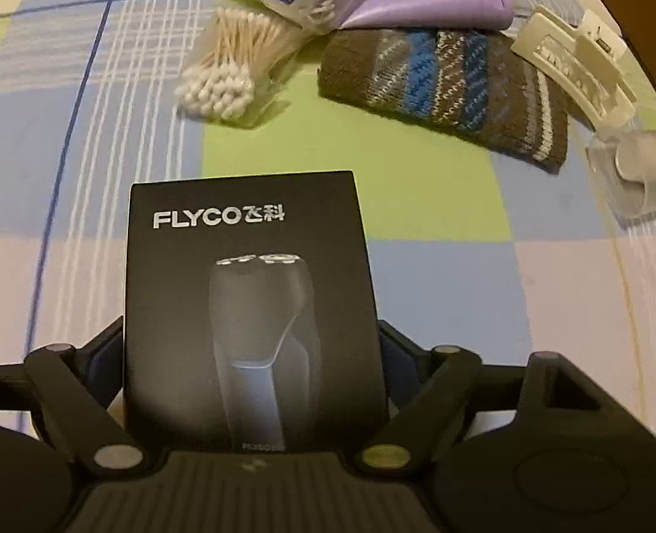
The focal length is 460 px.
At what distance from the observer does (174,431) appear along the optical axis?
106 millimetres

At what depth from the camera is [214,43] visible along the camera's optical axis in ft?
0.690

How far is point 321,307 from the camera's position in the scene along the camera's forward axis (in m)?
0.118

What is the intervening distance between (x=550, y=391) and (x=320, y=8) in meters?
0.196

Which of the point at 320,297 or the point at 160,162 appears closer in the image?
the point at 320,297

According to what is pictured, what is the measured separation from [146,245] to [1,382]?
5.6 centimetres

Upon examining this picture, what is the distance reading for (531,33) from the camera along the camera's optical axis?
217 millimetres

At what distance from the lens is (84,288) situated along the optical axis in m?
0.173

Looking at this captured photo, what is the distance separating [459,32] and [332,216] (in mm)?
173

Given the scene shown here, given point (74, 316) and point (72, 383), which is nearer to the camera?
point (72, 383)

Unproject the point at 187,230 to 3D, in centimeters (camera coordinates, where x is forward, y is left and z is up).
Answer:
(12.1, 3.8, 1.0)

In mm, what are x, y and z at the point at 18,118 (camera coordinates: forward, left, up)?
(197, 167, 78)

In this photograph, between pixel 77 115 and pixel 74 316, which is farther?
pixel 77 115

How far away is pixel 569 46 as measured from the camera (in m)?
0.210

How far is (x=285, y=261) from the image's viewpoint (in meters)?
0.121

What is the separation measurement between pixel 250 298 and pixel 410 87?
0.478 ft

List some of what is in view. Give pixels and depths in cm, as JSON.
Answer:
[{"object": "checked tabletop", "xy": [19, 193], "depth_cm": 18.3}, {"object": "black rectangular Flyco shaver carton", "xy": [250, 310], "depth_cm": 11.5}, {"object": "striped knitted pouch", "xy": [442, 89], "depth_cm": 21.1}]

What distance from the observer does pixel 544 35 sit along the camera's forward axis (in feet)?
0.699
